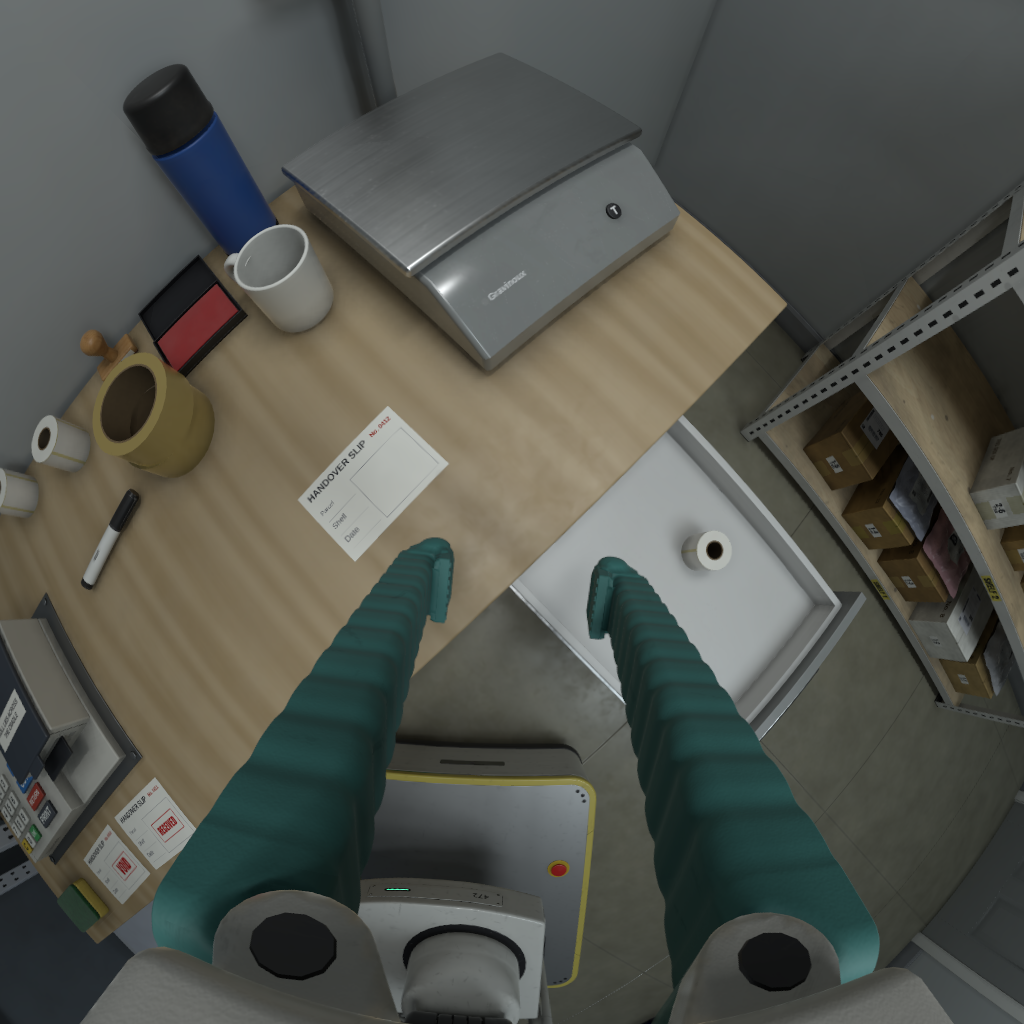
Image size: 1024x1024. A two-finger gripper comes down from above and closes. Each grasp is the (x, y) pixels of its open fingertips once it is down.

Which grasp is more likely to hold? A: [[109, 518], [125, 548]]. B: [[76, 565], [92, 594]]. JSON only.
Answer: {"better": "A", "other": "slips"}

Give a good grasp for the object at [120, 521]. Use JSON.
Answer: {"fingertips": [[99, 528], [126, 555]]}

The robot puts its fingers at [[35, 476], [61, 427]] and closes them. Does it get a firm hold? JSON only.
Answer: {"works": false, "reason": "finger_hits_object"}

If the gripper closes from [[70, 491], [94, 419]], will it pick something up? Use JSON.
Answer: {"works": false, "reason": "misses"}

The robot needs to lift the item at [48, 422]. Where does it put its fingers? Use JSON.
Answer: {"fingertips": [[52, 475], [70, 414]]}

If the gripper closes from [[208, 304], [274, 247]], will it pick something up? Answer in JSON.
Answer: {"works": false, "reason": "finger_hits_object"}

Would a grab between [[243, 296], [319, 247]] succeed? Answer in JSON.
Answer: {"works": true}

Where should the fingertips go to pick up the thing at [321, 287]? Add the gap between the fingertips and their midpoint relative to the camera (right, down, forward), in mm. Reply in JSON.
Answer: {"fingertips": [[245, 299], [319, 247]], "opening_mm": 90, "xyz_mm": [-227, -236, 398]}

